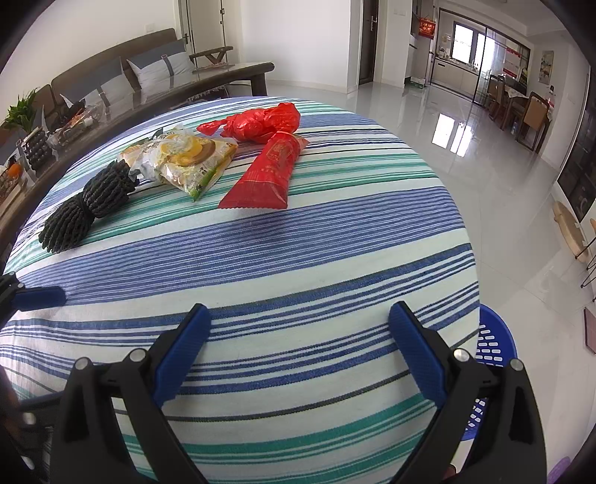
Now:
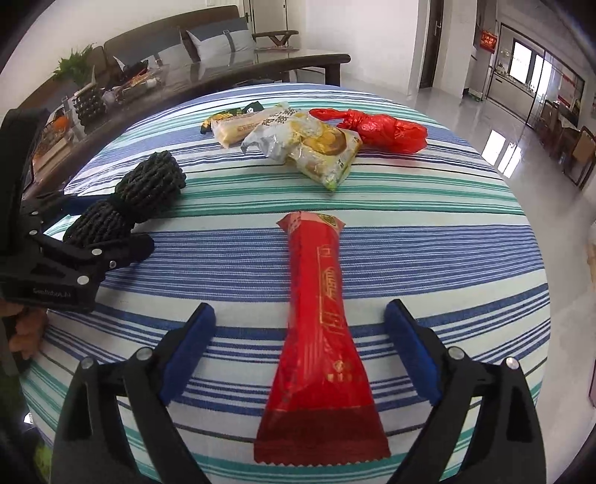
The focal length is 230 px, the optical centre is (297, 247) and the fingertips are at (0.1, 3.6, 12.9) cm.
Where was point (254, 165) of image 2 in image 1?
[147, 188]
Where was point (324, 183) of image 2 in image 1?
[187, 192]
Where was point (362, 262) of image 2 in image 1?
[207, 254]
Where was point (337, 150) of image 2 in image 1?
[200, 159]
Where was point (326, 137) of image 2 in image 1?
[194, 149]
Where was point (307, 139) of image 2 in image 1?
[172, 156]
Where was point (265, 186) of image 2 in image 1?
[152, 204]
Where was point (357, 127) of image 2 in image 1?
[234, 131]
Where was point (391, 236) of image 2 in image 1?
[242, 226]
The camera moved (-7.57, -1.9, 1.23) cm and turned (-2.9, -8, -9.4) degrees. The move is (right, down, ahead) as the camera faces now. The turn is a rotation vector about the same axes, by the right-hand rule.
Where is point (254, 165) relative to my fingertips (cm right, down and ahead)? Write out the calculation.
Same point in image 1: (147, 188)
Lens distortion: too large to triangulate
Depth by eye ≈ 19.9 cm
Right of the camera ≈ -4.0 cm
Down from the camera ≈ -7.5 cm
Offset = (right, down, depth) - fingertips = (-4.0, -7.5, 19.9) - (0.1, 3.6, 12.9) = (-4.1, -11.1, 7.0) cm
Would closing now pinch that exact spot? no
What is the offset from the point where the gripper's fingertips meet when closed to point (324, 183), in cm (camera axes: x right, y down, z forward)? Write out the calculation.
Same point in image 1: (187, 192)
Lens distortion: too large to triangulate
Depth by eye ≈ 16.2 cm
Right of the camera = (x - centre x) × depth / focal length = (324 - 297) × 16.2 / 230 = 1.9 cm
Down from the camera = (y - centre y) × depth / focal length = (183 - 247) × 16.2 / 230 = -4.5 cm
Offset = (right, down, depth) - fingertips = (1.9, -4.5, 16.2) - (0.1, 3.6, 12.9) = (1.8, -8.1, 3.3) cm
Would closing now pinch that exact spot? no
